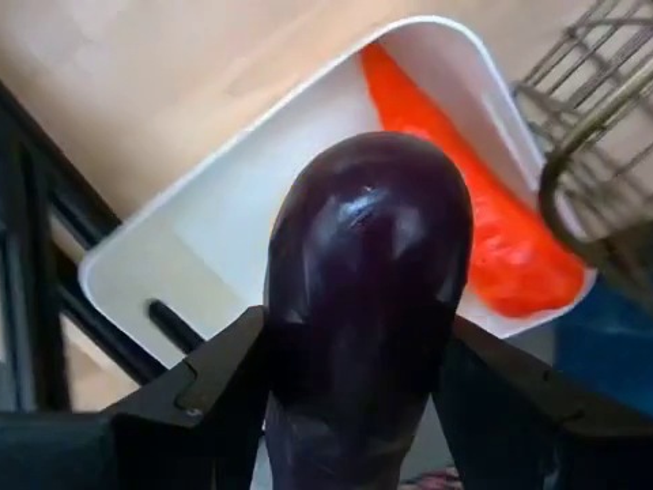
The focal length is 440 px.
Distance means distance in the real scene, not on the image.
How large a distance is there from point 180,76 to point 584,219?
0.24 m

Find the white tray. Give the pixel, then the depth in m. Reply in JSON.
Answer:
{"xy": [202, 238], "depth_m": 0.279}

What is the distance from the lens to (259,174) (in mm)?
256

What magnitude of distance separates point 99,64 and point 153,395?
8.89 inches

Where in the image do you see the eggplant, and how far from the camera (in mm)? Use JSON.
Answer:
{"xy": [366, 272], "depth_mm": 77}

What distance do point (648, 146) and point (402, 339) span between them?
0.23 metres

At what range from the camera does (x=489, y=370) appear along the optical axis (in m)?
0.07

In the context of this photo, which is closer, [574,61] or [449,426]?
[449,426]

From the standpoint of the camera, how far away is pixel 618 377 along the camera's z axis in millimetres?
394

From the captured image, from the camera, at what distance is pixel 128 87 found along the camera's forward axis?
0.23 meters

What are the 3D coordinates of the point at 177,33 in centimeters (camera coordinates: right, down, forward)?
(-7.5, -10.7, 21.7)

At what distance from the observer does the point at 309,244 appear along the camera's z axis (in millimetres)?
79

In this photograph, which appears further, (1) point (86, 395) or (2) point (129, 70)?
(1) point (86, 395)

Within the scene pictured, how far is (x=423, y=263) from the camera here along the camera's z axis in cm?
7.8

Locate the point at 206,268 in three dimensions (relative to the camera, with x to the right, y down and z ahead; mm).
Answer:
(-80, 16, 287)

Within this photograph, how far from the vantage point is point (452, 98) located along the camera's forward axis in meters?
0.18

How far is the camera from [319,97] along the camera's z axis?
232 millimetres

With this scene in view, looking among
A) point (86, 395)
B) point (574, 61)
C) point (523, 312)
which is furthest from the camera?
point (86, 395)

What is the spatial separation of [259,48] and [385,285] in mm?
183
